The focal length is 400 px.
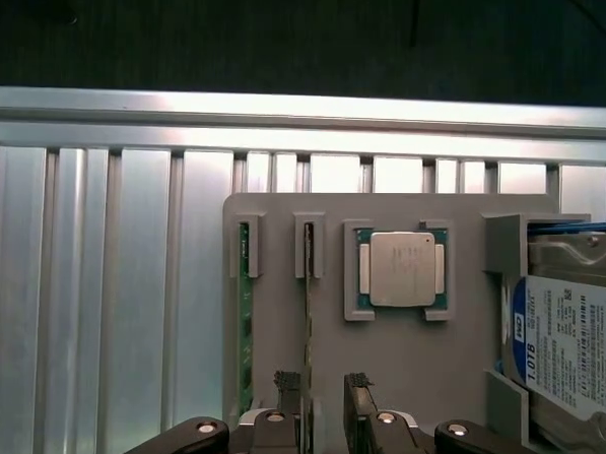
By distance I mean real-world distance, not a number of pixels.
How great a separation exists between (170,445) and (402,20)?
1237 millimetres

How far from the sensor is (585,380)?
16.6 cm

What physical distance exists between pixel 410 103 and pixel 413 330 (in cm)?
14.2

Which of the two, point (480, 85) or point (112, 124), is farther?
point (480, 85)

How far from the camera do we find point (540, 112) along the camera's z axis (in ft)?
0.835

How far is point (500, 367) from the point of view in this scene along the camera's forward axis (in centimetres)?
23.7

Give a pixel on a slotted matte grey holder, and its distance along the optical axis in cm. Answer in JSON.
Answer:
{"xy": [467, 286], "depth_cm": 24.2}

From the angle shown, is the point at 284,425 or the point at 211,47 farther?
the point at 211,47

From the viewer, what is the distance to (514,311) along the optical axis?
0.221 metres

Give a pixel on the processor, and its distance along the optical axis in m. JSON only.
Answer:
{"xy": [401, 267], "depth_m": 0.229}

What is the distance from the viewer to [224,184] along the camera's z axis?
25.1cm

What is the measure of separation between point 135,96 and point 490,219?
0.764 ft

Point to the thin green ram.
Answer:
[307, 286]

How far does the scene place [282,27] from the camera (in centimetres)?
110.5

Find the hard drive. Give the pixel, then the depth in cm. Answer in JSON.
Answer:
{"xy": [574, 347], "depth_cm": 17.3}

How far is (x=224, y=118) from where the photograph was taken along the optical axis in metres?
0.254

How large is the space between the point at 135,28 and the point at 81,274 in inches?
42.35

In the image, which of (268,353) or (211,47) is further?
(211,47)

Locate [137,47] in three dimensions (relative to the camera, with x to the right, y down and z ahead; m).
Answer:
(-0.455, -0.494, 1.094)

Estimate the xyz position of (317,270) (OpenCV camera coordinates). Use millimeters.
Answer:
(8, 24, 219)

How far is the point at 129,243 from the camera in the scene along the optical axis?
250 millimetres
